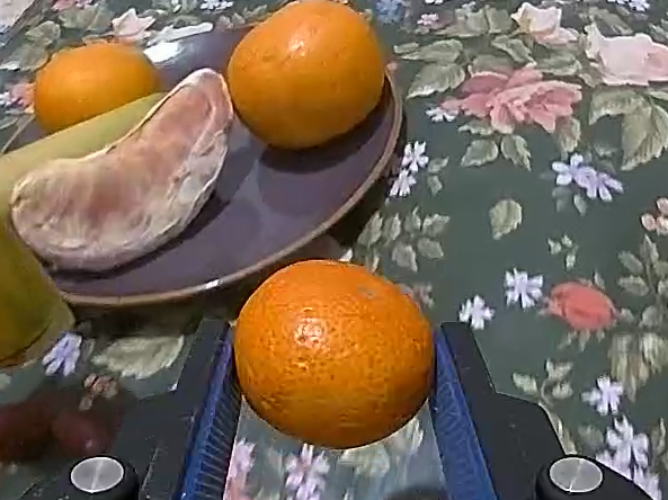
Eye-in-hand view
Q: Seen from the camera, which is farther off, the flowered bedspread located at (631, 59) or the orange?
A: The flowered bedspread.
Q: Before the grasp: does the orange fit within a 4.4 cm grip aperture? Write 1 for yes and 0 for no.
A: 1
Q: Compute the norm of the vector from the flowered bedspread to the orange located at (332, 351). Give it in cm.
A: 28.3 cm.
